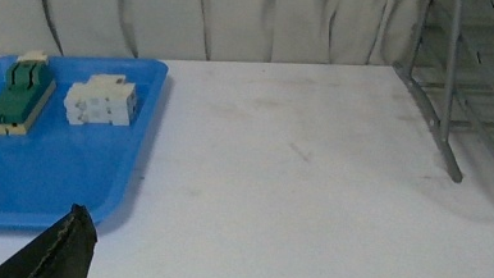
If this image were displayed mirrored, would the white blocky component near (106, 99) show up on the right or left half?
right
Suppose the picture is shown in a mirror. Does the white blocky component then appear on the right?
yes
